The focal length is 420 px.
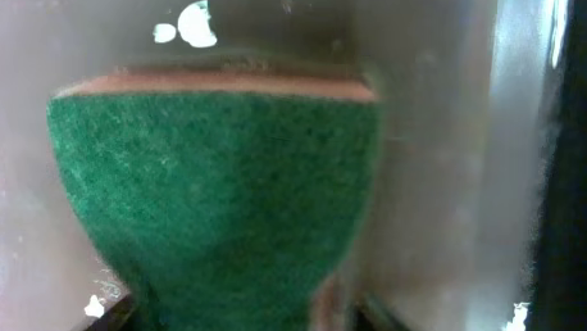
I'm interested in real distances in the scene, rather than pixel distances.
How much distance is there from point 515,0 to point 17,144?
0.371 ft

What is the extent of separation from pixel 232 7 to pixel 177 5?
0.012 m

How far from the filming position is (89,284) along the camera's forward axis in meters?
0.102

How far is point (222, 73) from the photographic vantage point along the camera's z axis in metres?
0.089

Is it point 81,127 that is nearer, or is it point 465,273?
point 81,127

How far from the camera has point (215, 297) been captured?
7.4 centimetres

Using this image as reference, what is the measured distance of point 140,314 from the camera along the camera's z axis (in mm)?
78

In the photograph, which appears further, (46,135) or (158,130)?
(46,135)

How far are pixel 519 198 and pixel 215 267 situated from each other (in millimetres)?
73

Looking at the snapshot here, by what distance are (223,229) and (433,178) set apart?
5.4 cm

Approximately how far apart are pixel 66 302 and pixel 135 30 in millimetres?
72

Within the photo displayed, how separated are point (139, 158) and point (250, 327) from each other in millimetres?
38

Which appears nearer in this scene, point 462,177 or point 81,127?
point 81,127

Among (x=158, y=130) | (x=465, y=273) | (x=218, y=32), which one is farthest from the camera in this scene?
(x=465, y=273)

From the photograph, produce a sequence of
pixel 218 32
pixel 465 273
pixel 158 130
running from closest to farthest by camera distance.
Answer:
pixel 158 130, pixel 218 32, pixel 465 273

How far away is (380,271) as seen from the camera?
106mm

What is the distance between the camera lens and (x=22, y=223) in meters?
0.096

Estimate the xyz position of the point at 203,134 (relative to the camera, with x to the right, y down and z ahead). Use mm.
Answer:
(-14, -5, 64)

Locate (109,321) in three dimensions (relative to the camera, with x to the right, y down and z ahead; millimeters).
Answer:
(-34, 29, 73)

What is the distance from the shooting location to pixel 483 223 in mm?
103

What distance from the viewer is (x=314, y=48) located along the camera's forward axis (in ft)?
0.293

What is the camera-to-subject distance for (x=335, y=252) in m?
0.075

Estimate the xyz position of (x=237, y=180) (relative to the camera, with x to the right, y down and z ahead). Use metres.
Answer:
(-0.009, 0.002, 0.066)
